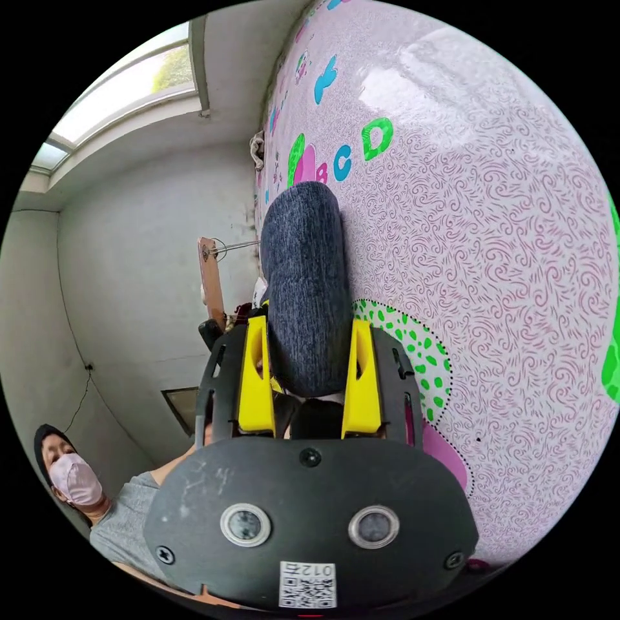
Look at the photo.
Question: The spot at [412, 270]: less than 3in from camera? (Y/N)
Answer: N

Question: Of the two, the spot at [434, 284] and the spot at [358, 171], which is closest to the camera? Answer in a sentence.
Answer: Between the spot at [434, 284] and the spot at [358, 171], the lens is nearest to the spot at [434, 284].

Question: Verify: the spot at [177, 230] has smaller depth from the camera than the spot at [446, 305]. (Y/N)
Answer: N

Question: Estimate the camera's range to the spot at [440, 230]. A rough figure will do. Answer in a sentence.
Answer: Looking through the camera, the spot at [440, 230] is about 4in away.

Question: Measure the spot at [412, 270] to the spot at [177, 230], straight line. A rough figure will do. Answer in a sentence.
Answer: The estimated distance from the spot at [177, 230] to the spot at [412, 270] is 98in.

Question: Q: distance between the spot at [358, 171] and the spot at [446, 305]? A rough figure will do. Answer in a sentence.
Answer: The Euclidean distance from the spot at [358, 171] to the spot at [446, 305] measures 7in.

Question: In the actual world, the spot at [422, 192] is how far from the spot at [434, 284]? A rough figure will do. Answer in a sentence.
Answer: The actual distance between the spot at [422, 192] and the spot at [434, 284] is close to 3in.

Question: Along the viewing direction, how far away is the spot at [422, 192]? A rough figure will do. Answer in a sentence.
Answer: The spot at [422, 192] has a depth from the camera of 4in.

